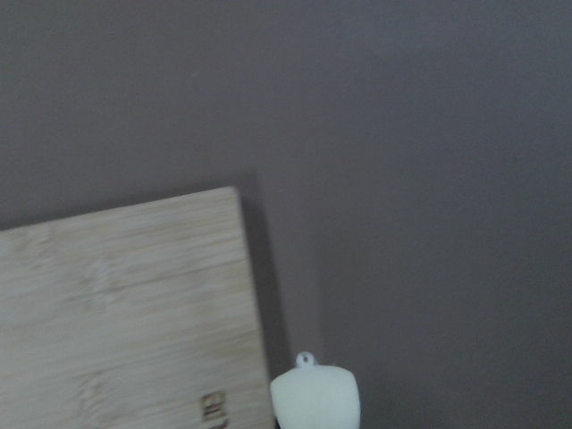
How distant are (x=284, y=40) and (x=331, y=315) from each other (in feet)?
0.464

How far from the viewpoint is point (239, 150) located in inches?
8.10

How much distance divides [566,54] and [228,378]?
0.252m

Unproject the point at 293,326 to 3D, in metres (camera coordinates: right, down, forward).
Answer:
(0.003, 0.053, 0.200)

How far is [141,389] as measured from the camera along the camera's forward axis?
174 mm

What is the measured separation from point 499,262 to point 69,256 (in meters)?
0.207

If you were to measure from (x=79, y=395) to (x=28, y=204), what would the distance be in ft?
0.291

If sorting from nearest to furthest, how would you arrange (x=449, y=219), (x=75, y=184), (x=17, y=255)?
(x=17, y=255) → (x=75, y=184) → (x=449, y=219)

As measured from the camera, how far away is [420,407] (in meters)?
0.204

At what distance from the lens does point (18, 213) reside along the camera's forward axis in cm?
19.0

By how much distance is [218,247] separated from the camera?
185mm

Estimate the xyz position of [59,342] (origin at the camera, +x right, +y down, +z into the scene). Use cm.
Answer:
(-9.4, 5.2, 17.2)

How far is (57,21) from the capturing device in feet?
0.661

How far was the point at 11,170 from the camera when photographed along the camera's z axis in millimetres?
192

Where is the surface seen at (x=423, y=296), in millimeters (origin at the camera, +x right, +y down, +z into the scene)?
(69, 40, 210)

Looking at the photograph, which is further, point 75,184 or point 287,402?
point 75,184

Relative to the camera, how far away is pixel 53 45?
7.88 inches

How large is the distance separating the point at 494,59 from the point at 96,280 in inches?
9.13

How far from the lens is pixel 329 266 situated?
20.5 centimetres

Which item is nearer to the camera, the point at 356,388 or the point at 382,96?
the point at 356,388

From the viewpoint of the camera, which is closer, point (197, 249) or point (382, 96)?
point (197, 249)

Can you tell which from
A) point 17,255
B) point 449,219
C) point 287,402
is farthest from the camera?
point 449,219

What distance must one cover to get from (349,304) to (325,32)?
14.1cm
